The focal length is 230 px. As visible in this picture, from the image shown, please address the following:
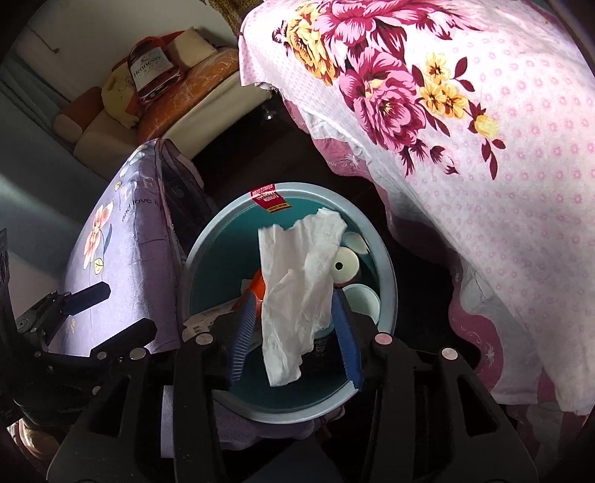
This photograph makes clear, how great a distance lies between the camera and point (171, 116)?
0.773 m

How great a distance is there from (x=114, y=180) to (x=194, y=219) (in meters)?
0.288

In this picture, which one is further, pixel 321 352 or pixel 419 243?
pixel 419 243

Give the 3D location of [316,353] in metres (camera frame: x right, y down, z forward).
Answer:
(0.026, 0.133, 0.242)

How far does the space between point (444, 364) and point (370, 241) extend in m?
0.123

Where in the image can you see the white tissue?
(298, 282)

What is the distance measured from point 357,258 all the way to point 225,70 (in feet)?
3.076

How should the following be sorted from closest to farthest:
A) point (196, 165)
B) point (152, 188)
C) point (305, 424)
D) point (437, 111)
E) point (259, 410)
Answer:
point (437, 111) < point (259, 410) < point (305, 424) < point (152, 188) < point (196, 165)

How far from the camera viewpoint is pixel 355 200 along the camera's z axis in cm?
71.7

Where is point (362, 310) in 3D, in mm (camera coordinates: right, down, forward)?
(80, 83, 250)

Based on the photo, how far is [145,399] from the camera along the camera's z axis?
0.146 ft

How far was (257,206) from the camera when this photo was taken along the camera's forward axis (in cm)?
25.6

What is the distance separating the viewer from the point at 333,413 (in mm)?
221

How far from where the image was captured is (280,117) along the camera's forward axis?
1062mm

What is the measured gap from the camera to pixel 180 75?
0.835 m

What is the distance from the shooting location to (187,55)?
850 millimetres

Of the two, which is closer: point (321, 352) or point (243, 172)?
point (321, 352)

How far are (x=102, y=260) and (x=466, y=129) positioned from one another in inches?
19.20
